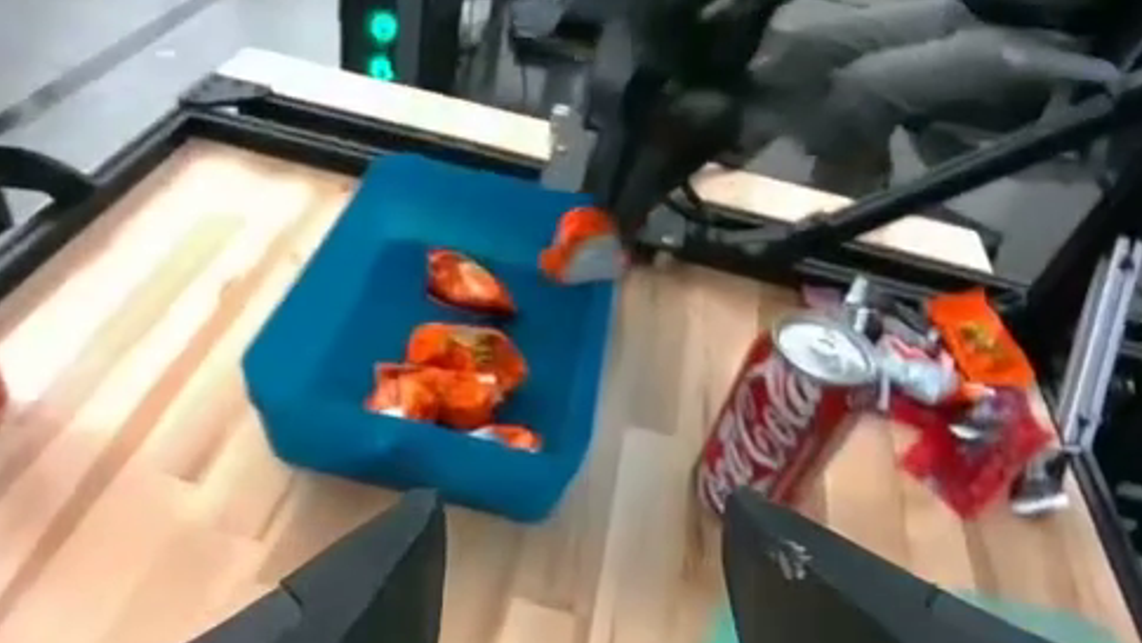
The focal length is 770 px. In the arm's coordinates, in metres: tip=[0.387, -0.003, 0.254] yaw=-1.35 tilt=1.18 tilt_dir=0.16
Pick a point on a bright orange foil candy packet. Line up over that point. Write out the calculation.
Bright orange foil candy packet: at (467, 288)
Where the gripper would land: below the picture
Offset right in the picture ≈ -0.017 m
Offset up in the picture ≈ 0.379 m
Picture right, in the arm's axes = (cos(yaw), sin(yaw)) = (cos(-1.35), sin(-1.35)) = (0.219, -0.976)
Picture up, in the arm's axes = (-sin(yaw), cos(yaw)) = (0.976, 0.219)
Move = offset right × picture right + offset up × picture up = -0.017 × (0.219, -0.976) + 0.379 × (0.976, 0.219) = (0.366, 0.100) m
Target = tip + move = (0.387, -0.003) + (0.366, 0.100) = (0.753, 0.097) m
Distance to move = √(0.366² + 0.100²) = 0.379 m
Already lined up (within 0.02 m)? 0.379 ≥ 0.02, so no
